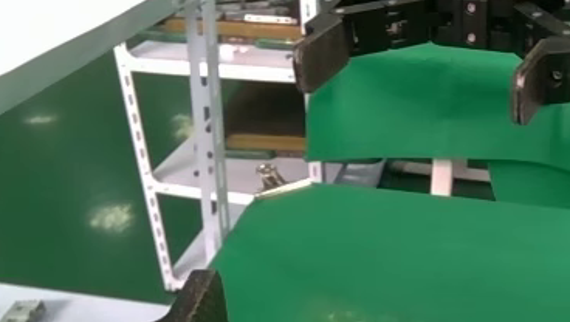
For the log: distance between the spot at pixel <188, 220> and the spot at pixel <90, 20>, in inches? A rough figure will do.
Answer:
74 inches
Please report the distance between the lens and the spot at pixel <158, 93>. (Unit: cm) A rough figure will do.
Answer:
339 centimeters
